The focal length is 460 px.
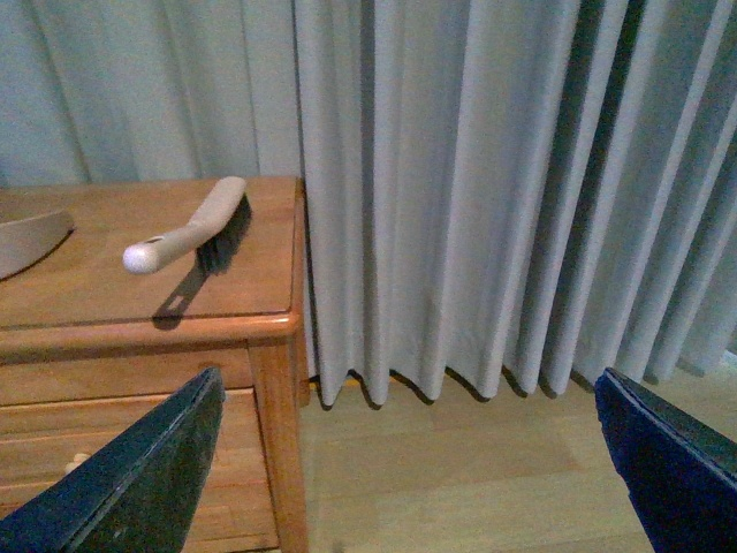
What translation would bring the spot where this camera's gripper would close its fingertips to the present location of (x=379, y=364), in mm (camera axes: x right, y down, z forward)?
(14, 143, 819)

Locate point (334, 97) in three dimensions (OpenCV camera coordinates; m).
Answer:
(-0.051, -0.276, 0.685)

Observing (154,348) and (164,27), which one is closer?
(154,348)

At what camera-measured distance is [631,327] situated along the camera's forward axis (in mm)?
1010

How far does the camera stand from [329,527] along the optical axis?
74.9cm

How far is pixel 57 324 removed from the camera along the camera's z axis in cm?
39.3

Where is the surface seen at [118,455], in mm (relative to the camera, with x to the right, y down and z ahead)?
(-40, 28, 73)

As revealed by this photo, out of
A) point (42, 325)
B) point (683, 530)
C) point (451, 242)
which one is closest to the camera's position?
point (683, 530)

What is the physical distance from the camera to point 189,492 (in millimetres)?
87

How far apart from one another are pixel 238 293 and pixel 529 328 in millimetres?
691

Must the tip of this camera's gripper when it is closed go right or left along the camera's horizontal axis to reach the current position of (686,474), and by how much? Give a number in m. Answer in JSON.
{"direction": "right", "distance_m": 0.045}

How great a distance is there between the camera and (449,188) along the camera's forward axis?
30.20 inches

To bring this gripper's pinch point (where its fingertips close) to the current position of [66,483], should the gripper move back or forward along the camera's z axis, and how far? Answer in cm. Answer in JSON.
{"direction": "back", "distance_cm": 3.3}

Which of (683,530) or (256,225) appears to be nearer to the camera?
(683,530)

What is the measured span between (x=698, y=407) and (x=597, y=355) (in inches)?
10.51

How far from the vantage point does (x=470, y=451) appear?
0.884 metres

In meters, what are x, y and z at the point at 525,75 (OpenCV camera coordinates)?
(0.246, -0.323, 0.713)

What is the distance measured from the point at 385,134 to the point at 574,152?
0.313 metres

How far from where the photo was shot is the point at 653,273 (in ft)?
3.068

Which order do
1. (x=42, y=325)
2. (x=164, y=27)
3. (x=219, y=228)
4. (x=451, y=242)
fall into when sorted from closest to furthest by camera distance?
(x=42, y=325) → (x=219, y=228) → (x=164, y=27) → (x=451, y=242)

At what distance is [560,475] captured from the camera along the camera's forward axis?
0.831 metres

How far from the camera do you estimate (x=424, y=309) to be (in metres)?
0.927

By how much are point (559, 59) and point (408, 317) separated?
0.526 meters

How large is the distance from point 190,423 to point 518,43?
30.44 inches

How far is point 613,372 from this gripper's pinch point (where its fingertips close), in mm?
45

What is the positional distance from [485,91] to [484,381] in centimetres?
58.1

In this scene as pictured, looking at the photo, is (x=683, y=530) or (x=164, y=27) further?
(x=164, y=27)
